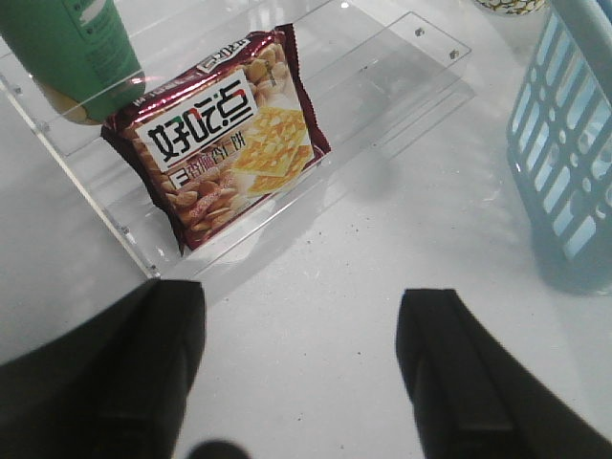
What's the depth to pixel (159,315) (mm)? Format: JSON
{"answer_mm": 99}
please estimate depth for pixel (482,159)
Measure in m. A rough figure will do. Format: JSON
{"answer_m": 0.41}
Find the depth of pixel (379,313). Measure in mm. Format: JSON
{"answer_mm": 346}
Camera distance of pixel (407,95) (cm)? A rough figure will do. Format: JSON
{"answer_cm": 46}
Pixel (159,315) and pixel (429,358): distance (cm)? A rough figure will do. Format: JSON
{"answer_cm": 6}
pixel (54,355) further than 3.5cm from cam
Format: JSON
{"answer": true}
